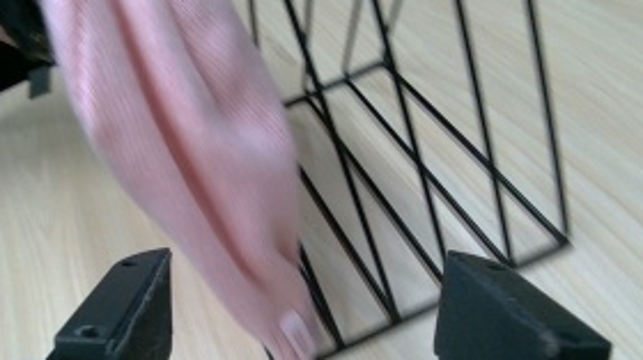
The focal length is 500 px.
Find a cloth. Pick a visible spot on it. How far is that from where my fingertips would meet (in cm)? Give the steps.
Where the fingertips would meet: at (295, 286), depth ≈ 11.2 cm
Cloth: at (173, 97), depth ≈ 15.1 cm
Ahead = object depth - fingertip depth = 15.1 - 11.2 = 3.9 cm
Right of the fingertips ≈ -3.4 cm
Down from the fingertips ≈ -5.4 cm
Total distance = √(ahead² + right² + down²) = √(3.9² + (-3.4)² + (-5.4)²) = 7.5 cm
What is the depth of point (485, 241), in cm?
25.9
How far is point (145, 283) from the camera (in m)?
0.090
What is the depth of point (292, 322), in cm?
21.7
